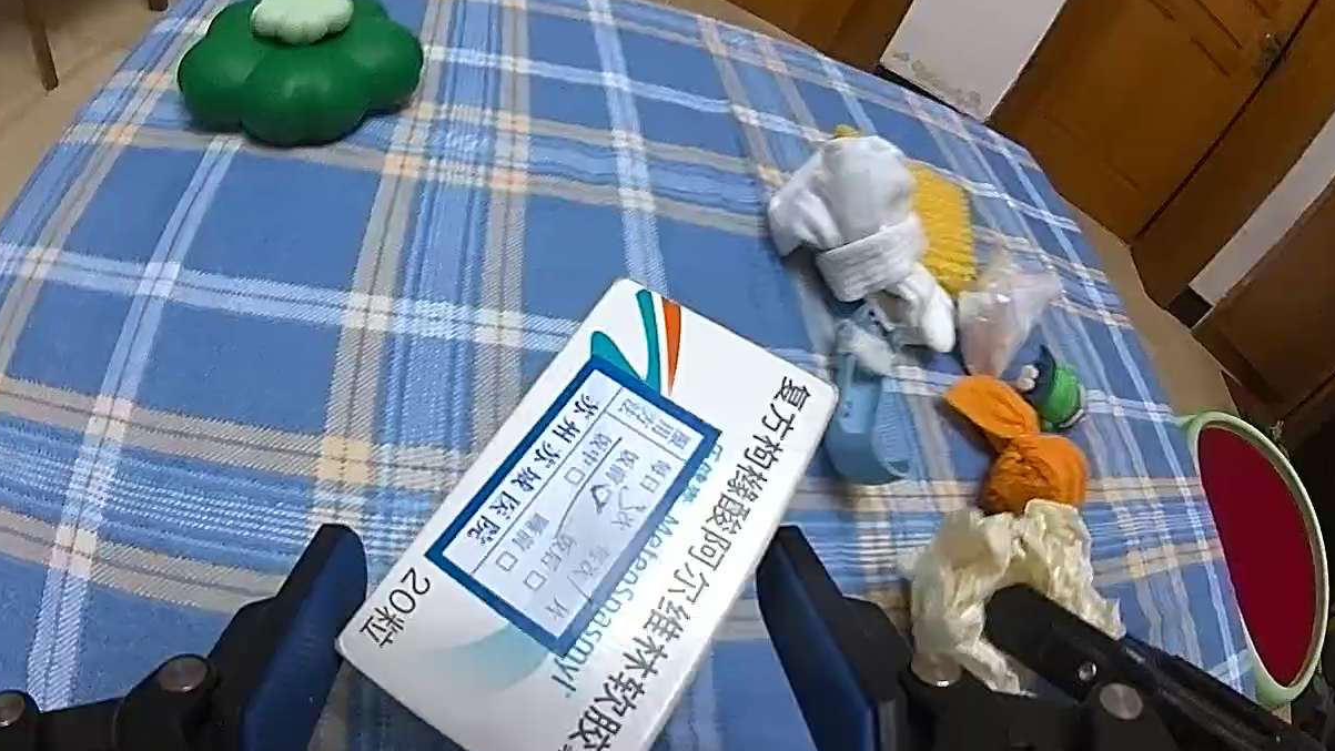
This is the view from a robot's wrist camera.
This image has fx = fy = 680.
Question: Is there more horizontal room between the green flower-shaped container at column 240, row 82 and the left edge of the photo than between it and the right edge? Format: JSON
Answer: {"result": "no"}

Question: A card covers exactly one half of the image, left or right. Which half must it be if the part of the blue plaid cloth at column 202, row 347 is hidden? Format: JSON
Answer: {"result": "left"}

